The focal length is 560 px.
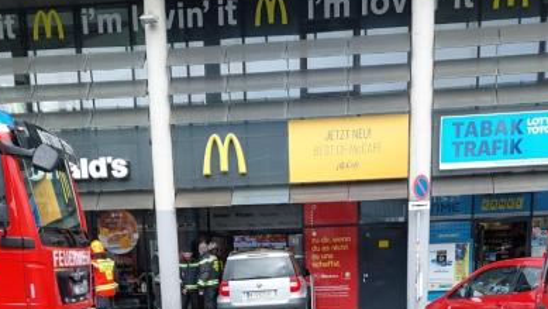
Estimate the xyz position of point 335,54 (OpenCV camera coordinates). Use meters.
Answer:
(1.35, -2.18, 12.45)

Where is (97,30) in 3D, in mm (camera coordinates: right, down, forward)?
(-4326, -3037, 13816)

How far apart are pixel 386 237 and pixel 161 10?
23.9 ft

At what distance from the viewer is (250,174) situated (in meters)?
12.2

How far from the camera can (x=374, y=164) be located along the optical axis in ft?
39.3

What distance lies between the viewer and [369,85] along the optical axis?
12.8 meters

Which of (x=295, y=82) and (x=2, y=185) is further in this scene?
(x=295, y=82)

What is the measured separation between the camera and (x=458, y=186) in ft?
38.9

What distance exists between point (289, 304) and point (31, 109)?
25.3ft

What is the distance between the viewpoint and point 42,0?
13723 millimetres

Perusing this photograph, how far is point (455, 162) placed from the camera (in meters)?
11.8

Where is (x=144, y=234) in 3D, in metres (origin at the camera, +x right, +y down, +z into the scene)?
(-3.20, 1.99, 13.73)

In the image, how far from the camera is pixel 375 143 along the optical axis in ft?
39.3

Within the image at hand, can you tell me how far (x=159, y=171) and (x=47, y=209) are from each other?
6536 millimetres

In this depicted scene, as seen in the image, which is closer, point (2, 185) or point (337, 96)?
point (2, 185)

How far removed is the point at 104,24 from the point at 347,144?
667 cm

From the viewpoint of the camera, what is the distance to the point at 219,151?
12.2 metres

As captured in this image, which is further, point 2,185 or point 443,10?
point 443,10

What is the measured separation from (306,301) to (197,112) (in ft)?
15.3

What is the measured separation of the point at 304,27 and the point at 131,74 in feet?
13.9

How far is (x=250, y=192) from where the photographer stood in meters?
12.2
